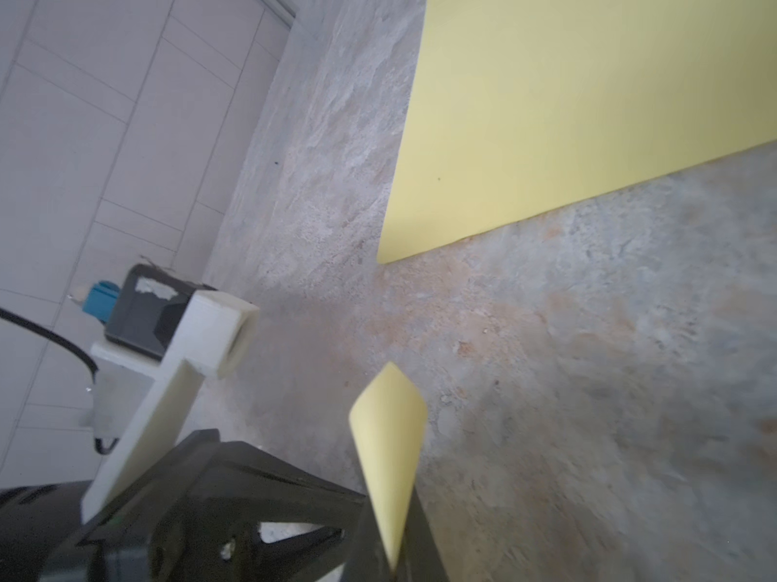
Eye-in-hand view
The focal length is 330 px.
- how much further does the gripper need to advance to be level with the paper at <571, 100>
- 110 mm.
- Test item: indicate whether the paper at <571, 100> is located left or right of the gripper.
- Right.
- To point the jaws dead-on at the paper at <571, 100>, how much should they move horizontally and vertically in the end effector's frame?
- Right by 80 mm and up by 101 mm.
